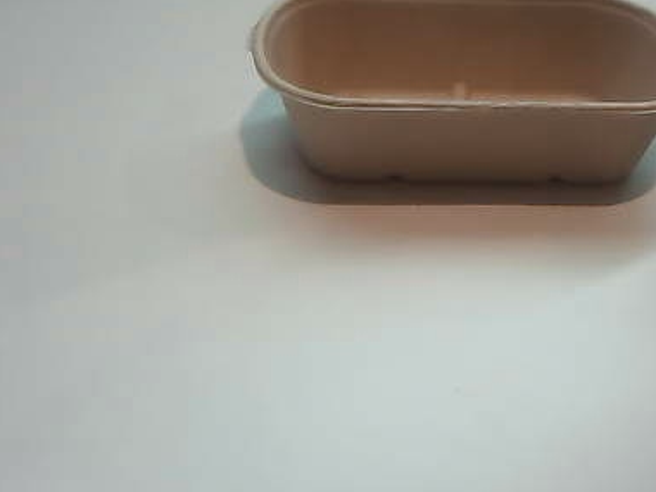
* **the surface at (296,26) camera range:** 0.354 metres.
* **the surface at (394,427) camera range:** 0.236 metres.
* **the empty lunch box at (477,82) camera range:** 0.378 metres.
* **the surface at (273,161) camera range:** 0.344 metres.
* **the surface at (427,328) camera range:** 0.266 metres.
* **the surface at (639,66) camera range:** 0.349 metres.
